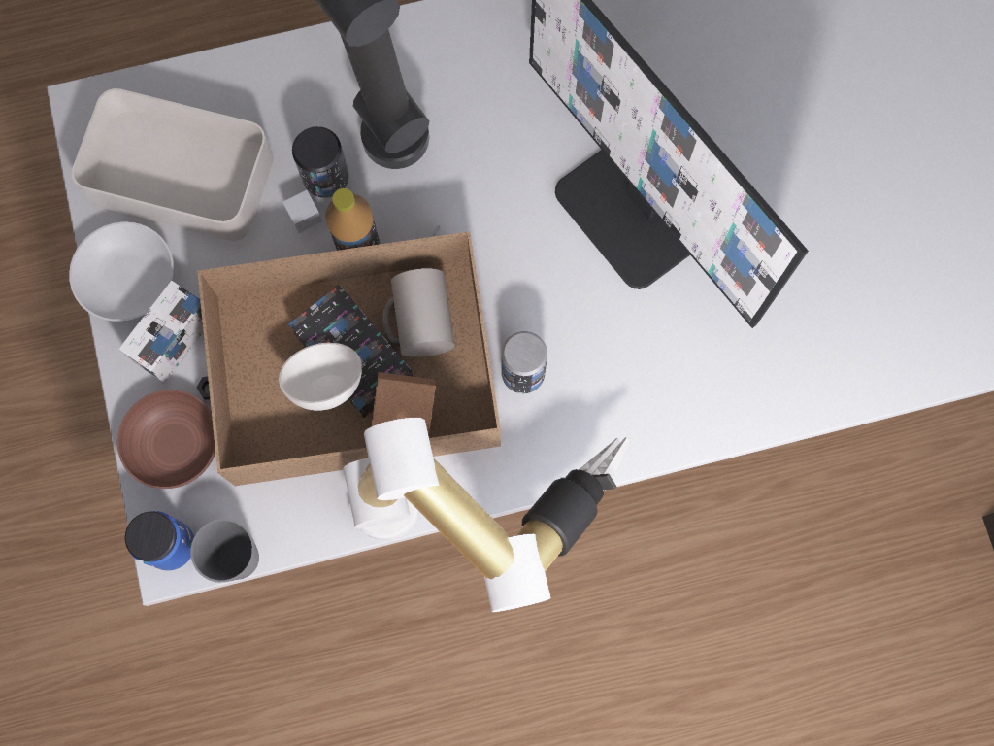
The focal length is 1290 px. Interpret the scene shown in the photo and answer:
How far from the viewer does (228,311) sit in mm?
1975

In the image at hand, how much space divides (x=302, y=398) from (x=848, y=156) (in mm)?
937

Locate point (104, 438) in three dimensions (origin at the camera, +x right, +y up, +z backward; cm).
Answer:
(-80.7, -13.5, -264.5)

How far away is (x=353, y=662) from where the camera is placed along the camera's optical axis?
2.536 meters

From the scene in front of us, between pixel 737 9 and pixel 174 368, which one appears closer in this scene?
pixel 174 368

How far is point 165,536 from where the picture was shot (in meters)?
1.778

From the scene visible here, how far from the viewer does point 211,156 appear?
6.681ft

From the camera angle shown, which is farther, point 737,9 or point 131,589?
point 131,589

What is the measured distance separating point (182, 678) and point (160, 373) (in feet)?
2.847

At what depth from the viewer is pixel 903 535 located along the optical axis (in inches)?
102.05

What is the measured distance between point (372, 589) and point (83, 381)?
744 mm

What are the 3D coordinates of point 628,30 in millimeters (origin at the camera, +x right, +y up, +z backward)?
(214, 556, -2090)

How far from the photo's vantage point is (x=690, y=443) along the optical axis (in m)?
1.927

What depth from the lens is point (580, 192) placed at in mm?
2013

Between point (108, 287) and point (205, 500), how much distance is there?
0.370 m

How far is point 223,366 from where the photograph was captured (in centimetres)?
194.2

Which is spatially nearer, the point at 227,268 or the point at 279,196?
the point at 227,268
